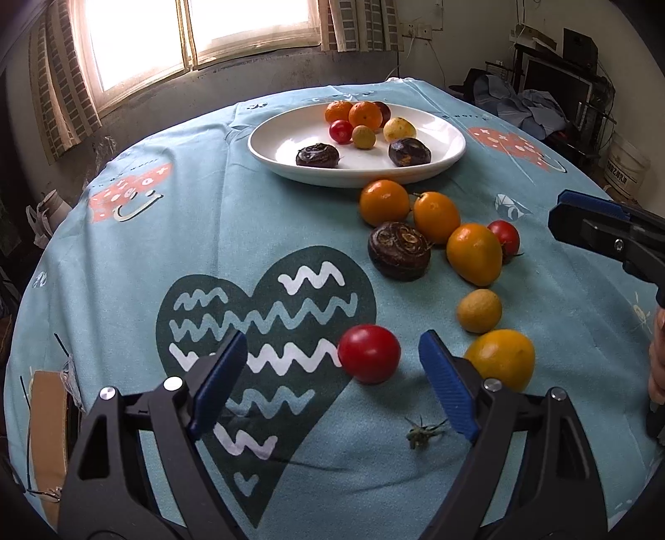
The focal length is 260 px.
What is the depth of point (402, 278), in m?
0.155
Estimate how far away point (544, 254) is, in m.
0.159
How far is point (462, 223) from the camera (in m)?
0.189
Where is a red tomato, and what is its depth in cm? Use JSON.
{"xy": [369, 353], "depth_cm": 11.0}
